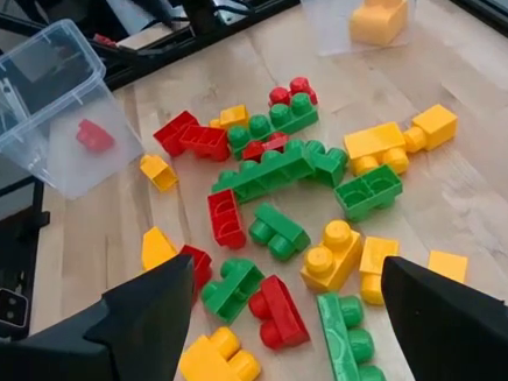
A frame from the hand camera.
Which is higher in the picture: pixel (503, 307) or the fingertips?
the fingertips

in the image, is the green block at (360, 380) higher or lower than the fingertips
lower

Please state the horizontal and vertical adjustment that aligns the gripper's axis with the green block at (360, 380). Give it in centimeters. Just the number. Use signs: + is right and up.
[7.3, -18.5]

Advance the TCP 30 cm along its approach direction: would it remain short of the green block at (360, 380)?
no

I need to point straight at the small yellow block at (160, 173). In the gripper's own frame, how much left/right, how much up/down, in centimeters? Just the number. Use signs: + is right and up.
[-14.3, -8.7]

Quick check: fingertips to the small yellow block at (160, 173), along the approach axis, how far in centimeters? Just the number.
39.8

